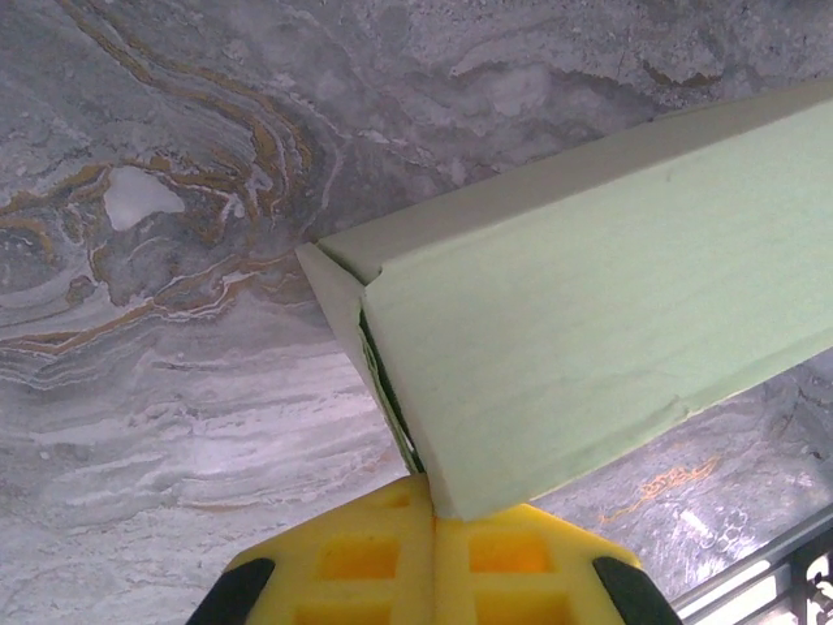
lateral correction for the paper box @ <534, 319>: right
